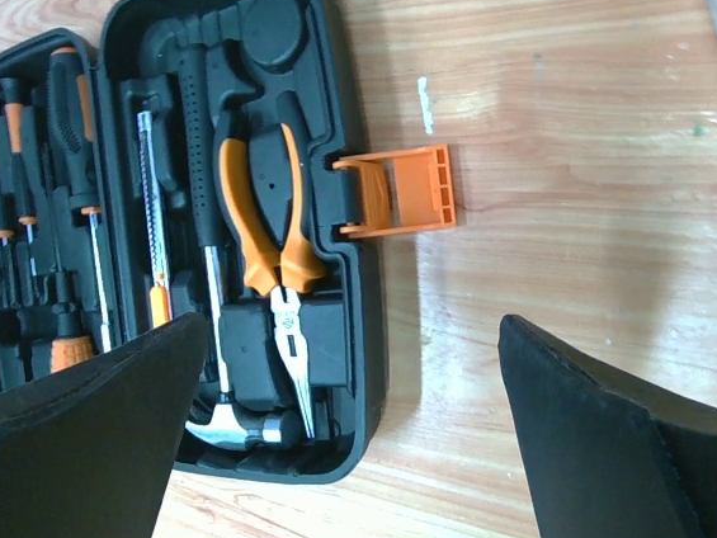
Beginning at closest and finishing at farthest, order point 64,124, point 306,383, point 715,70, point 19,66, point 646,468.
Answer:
point 646,468 → point 715,70 → point 306,383 → point 64,124 → point 19,66

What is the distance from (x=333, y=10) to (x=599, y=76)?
0.121 m

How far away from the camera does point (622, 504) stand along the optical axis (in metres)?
0.077

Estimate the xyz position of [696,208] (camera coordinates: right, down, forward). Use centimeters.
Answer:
(12.4, -2.2, 17.6)

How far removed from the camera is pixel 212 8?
0.828 feet

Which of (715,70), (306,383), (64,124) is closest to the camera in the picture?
(715,70)

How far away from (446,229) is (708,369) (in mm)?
113

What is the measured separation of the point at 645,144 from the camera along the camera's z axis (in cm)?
18.2

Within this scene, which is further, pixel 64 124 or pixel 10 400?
pixel 64 124

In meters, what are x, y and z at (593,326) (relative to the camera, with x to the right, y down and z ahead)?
(0.094, 0.023, 0.195)

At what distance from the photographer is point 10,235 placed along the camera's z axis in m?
0.328

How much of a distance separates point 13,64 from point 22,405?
321 mm

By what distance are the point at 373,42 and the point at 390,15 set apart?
0.014 m

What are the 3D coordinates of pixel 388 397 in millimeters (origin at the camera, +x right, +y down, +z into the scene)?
(15, 62, 239)

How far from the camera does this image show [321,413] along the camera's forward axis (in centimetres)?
24.0

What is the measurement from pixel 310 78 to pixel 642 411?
0.196 m

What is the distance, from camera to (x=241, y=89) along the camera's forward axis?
9.36 inches

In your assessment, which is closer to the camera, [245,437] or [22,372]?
[245,437]

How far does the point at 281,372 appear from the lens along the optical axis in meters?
0.237

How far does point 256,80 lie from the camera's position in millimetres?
240

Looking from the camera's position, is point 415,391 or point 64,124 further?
point 64,124

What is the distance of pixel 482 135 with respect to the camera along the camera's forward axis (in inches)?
8.30
